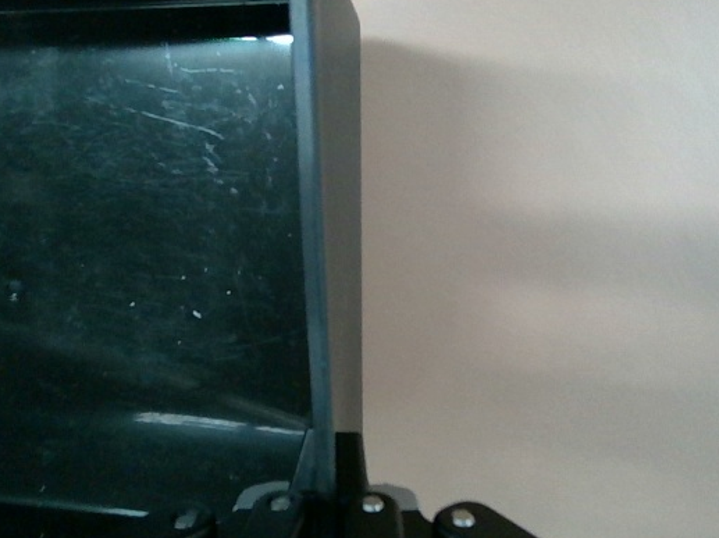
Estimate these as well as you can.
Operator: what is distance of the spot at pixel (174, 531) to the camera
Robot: 10.7 cm
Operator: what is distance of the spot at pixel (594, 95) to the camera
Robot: 22.8 cm
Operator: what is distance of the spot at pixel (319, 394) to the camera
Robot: 12.2 cm
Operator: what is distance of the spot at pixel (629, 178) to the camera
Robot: 23.6 cm
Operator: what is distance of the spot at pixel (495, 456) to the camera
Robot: 27.9 cm
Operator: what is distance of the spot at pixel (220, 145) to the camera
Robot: 22.1 cm
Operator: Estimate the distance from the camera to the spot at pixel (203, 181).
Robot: 22.7 cm
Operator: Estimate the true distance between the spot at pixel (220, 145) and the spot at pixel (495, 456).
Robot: 20.5 cm
